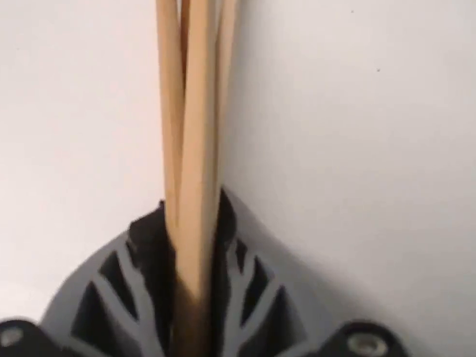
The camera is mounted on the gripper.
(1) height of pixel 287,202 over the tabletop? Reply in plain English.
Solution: It's 0.0cm up.
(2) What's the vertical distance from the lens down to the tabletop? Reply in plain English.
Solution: The camera is at 12.0cm.
